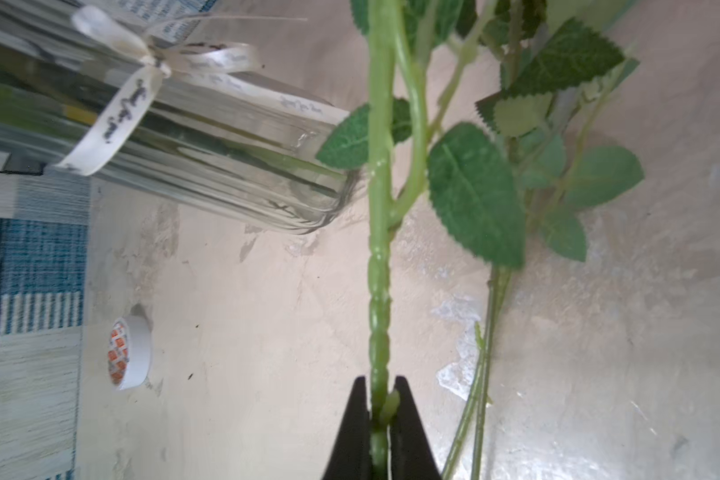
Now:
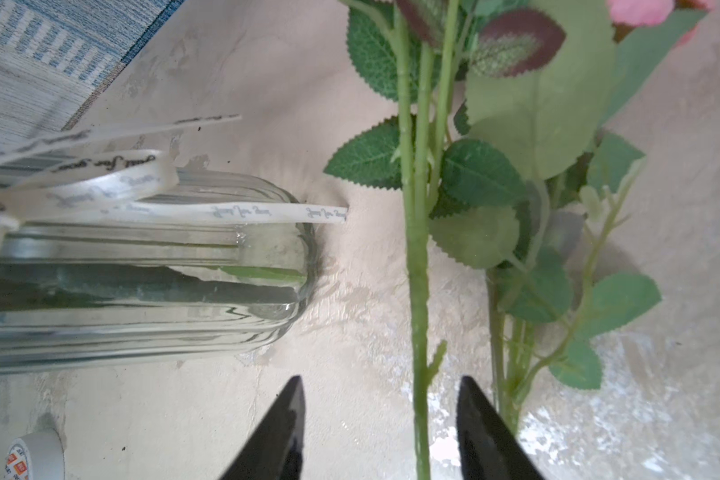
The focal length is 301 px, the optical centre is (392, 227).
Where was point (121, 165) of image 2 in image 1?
[225, 47]
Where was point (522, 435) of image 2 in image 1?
[512, 296]
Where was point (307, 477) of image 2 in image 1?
[338, 338]
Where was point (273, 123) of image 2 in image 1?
[324, 56]
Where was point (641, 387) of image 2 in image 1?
[612, 251]
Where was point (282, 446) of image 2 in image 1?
on the gripper
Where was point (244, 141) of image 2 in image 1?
[300, 74]
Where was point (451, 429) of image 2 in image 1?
[455, 296]
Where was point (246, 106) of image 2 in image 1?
[302, 44]
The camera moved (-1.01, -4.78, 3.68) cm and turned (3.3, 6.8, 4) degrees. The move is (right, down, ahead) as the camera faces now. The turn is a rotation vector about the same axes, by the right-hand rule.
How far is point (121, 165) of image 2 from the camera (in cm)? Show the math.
Same point in image 1: (225, 47)
Lens distortion: small, but non-square pixels can throw off triangulation
Depth ≈ 10.6 cm
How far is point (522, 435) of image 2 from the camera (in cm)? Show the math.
Same point in image 1: (512, 296)
Lens distortion: small, but non-square pixels can throw off triangulation
Depth ≈ 13.9 cm
